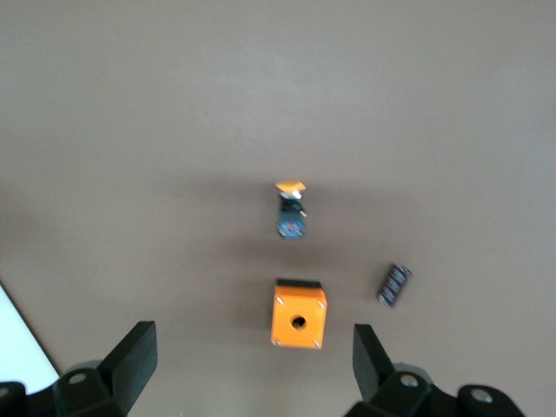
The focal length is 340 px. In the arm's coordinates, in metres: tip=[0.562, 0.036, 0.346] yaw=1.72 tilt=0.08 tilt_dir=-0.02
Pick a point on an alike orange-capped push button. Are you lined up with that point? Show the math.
Alike orange-capped push button: pixel (300, 300)
Where the gripper would land: (273, 205)
Gap right in the image ≈ 0.037 m
Gap up in the image ≈ -0.127 m
Image right, in the arm's axes = (cos(yaw), sin(yaw)) = (cos(1.72), sin(1.72)) = (-0.149, 0.989)
Image up, in the arm's axes = (-sin(yaw), cos(yaw)) = (-0.989, -0.149)
Move = gap right * image right + gap up * image up = 0.037 * (-0.149, 0.989) + (-0.127) * (-0.989, -0.149) = (0.120, 0.056) m
Goal = tip + move = (0.562, 0.036) + (0.120, 0.056) = (0.682, 0.092) m
Length of the move = sqrt(0.120^2 + 0.056^2) = 0.132 m
Lined up (within 0.02 m)? 0.132 >= 0.02, so no
